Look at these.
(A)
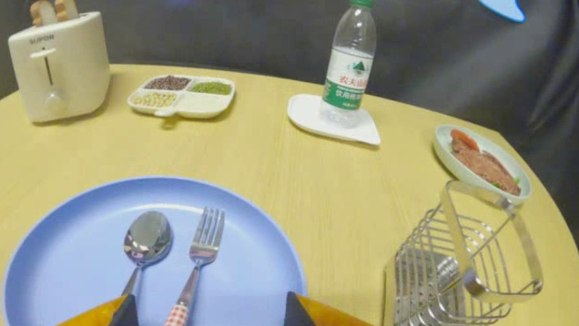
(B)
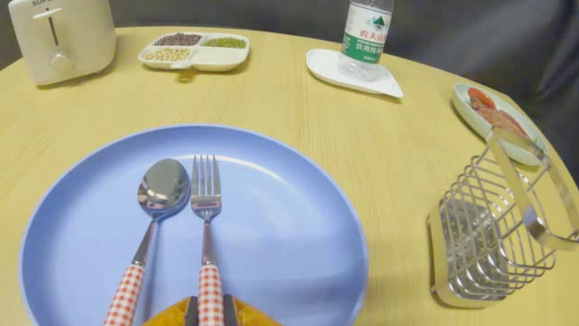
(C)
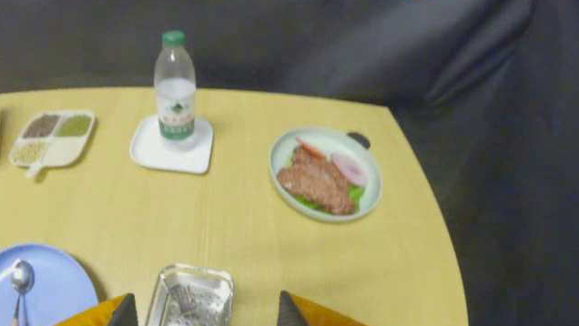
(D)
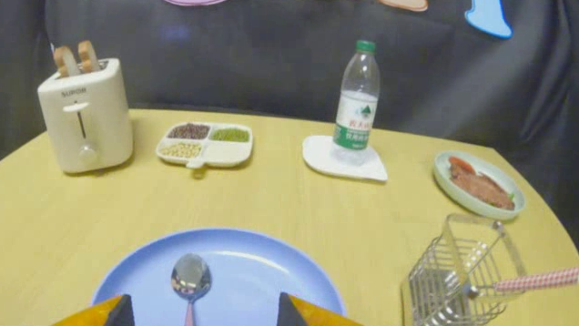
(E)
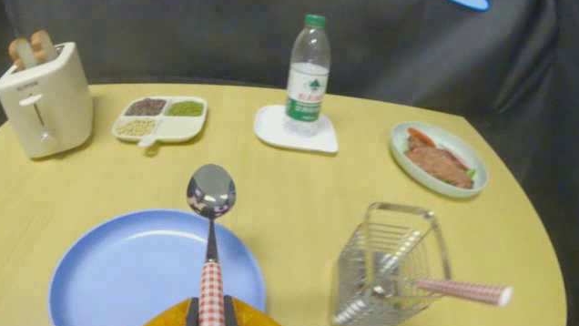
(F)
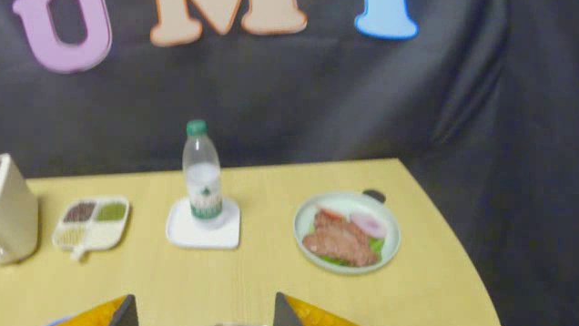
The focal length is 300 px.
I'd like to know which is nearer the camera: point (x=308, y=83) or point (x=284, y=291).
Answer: Point (x=284, y=291).
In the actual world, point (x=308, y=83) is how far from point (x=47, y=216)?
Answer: About 28.1 inches.
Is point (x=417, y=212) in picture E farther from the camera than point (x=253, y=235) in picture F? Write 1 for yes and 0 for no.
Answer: 0
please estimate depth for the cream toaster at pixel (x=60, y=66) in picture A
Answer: About 11.8 inches.
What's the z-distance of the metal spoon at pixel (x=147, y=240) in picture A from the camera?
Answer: About 8.1 inches.
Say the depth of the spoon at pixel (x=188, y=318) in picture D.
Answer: About 7.8 inches.
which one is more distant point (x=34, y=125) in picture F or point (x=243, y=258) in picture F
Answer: Point (x=34, y=125) in picture F.
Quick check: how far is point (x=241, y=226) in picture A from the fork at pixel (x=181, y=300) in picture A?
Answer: About 3.6 inches.
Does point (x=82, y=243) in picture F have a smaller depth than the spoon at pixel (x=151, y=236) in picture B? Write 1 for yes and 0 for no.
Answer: 0
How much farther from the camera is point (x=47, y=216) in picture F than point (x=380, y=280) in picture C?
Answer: 4.1 inches.
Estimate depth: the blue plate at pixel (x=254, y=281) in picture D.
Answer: About 10.1 inches.
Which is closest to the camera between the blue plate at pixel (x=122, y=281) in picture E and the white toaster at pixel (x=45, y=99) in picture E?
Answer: The blue plate.
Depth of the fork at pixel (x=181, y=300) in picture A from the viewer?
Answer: About 6.4 inches.
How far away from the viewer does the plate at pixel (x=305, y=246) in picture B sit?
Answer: About 7.5 inches.
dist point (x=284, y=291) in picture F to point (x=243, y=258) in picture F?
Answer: About 4.1 inches.
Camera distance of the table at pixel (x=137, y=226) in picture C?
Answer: About 14.8 inches.
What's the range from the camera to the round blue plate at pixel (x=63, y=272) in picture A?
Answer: About 6.4 inches.
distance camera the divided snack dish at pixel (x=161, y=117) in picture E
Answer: About 19.6 inches.
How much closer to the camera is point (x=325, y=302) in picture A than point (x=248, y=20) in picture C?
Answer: 14.1 inches.
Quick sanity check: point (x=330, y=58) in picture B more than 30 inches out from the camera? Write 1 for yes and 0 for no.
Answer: 0
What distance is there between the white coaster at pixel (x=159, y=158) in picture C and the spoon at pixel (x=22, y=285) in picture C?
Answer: About 12.8 inches.
